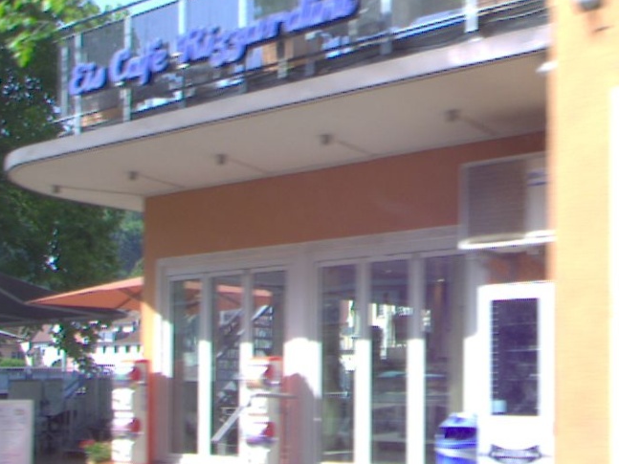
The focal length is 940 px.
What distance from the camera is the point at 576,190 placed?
5.89 metres

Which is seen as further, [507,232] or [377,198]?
[377,198]

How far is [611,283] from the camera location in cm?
564

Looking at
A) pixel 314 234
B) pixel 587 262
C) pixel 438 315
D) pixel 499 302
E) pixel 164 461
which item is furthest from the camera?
pixel 438 315

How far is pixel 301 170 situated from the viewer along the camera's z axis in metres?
9.61

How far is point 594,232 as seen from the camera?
5.75m

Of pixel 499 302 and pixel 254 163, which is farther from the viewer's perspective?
pixel 254 163

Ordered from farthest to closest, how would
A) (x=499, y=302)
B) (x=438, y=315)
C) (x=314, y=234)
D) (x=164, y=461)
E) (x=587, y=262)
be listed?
(x=438, y=315), (x=164, y=461), (x=314, y=234), (x=499, y=302), (x=587, y=262)

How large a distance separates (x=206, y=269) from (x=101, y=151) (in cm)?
161

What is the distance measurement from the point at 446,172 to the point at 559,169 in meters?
2.39

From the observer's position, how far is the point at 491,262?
793 cm

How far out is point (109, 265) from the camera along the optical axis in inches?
1073

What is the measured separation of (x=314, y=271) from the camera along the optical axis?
30.8ft

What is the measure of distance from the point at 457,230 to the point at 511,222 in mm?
1076

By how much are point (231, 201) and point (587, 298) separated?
5.23m

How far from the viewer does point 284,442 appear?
9221mm

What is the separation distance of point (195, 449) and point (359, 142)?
4431mm

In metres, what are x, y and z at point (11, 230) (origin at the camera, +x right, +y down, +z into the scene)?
(-6.27, 0.06, 21.92)

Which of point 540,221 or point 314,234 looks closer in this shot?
point 540,221

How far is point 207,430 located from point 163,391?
844 millimetres

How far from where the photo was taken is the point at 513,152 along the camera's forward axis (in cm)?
789

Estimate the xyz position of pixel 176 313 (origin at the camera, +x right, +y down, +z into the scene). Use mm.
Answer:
(-1450, 896, 10966)

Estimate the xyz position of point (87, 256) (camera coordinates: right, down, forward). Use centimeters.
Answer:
(-492, 62, 2279)
